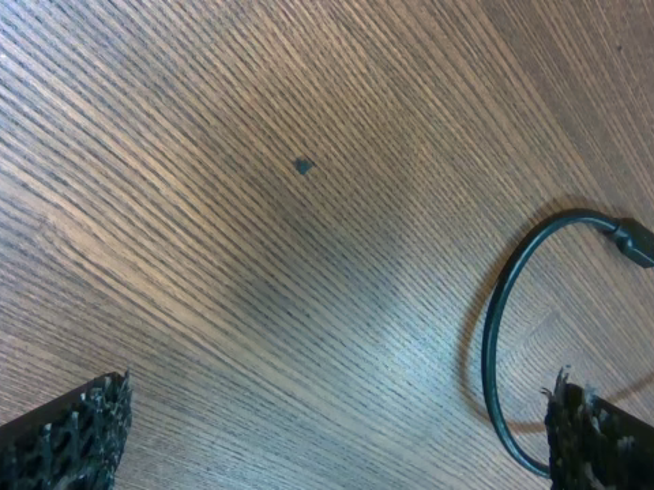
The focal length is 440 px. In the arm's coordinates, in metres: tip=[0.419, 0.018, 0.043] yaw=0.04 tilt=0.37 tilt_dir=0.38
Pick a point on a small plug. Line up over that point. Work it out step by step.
Small plug: at (636, 242)
Spot straight below the gripper: (284, 295)
Offset right in the image ≈ 0.148 m
Offset up in the image ≈ 0.005 m
Image right, in the arm's axes = (cos(yaw), sin(yaw)) = (cos(0.04), sin(0.04)) = (0.999, 0.040)
Image up, in the arm's axes = (-sin(yaw), cos(yaw)) = (-0.040, 0.999)
Move = offset right · image right + offset up · image up = 0.148 · (0.999, 0.040) + 0.005 · (-0.040, 0.999) = (0.148, 0.011) m
Target = tip + move = (0.419, 0.018) + (0.148, 0.011) = (0.567, 0.029) m
Length of the move = √(0.148² + 0.011²) = 0.148 m
Lined up before the move (within 0.02 m)? 0.148 ≥ 0.02, so no
